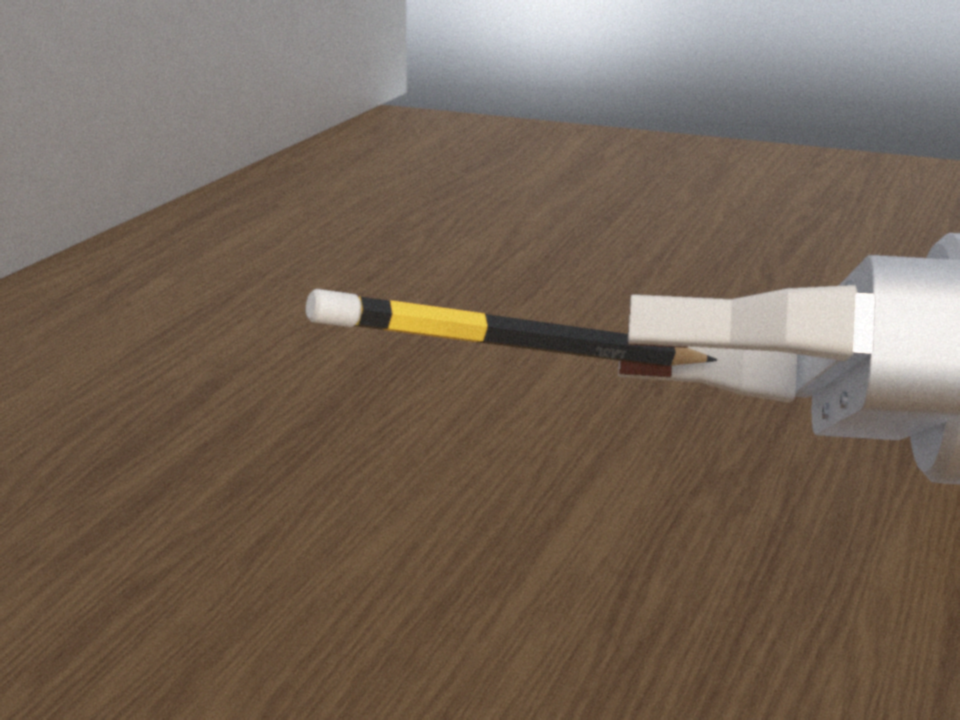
The surface at (860, 314) vs the surface at (287, 183), which is nearer the lens?
Answer: The surface at (860, 314)
The pencil at (489, 329) vs the surface at (371, 261), which is nearer the lens?
Answer: The pencil at (489, 329)
The surface at (698, 341) vs the surface at (660, 678), which is nearer the lens?
Answer: The surface at (698, 341)
How far back from the lens is the surface at (948, 241) in mm?
Answer: 506 mm
